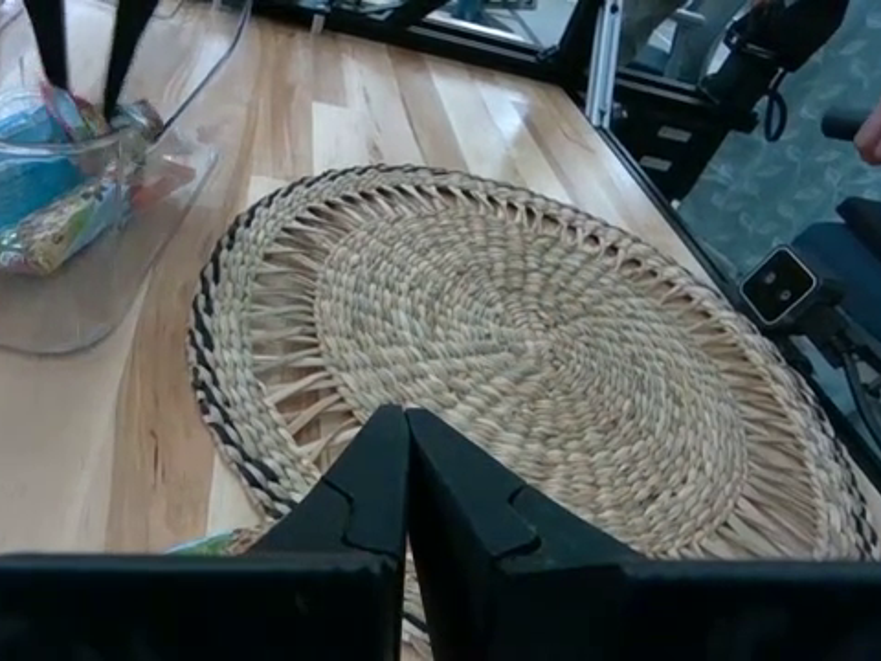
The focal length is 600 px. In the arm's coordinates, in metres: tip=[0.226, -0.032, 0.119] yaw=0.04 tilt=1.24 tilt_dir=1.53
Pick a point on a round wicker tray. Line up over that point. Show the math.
Round wicker tray: pixel (413, 285)
Spot straight below the gripper: below the picture
Error right in the picture ≈ 0.048 m
Error up in the picture ≈ 0.218 m
Picture right, in the arm's axes = (cos(yaw), sin(yaw)) = (cos(0.04), sin(0.04)) = (0.999, 0.040)
Picture up, in the arm's axes = (-sin(yaw), cos(yaw)) = (-0.040, 0.999)
Move = error right * picture right + error up * picture up = 0.048 * (0.999, 0.040) + 0.218 * (-0.040, 0.999) = (0.039, 0.220) m
Goal = tip + move = (0.226, -0.032) + (0.039, 0.220) = (0.265, 0.188) m
Distance to move = sqrt(0.039^2 + 0.220^2) = 0.223 m
Lined up already (within 0.02 m)? 0.223 >= 0.02, so no
